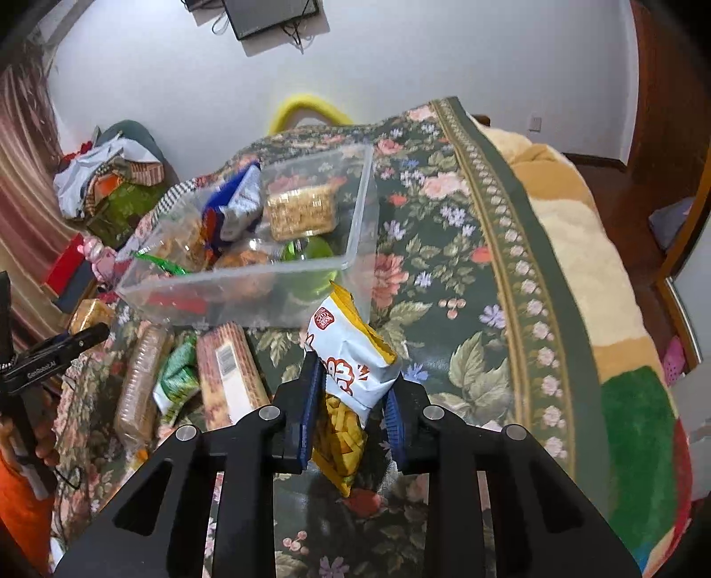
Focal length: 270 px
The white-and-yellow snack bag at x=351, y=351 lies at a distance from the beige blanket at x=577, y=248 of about 22.9 centimetres.
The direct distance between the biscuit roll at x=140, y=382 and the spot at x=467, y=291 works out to 26.2 centimetres.
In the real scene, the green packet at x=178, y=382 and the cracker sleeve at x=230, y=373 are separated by 5.5 centimetres, point to point.
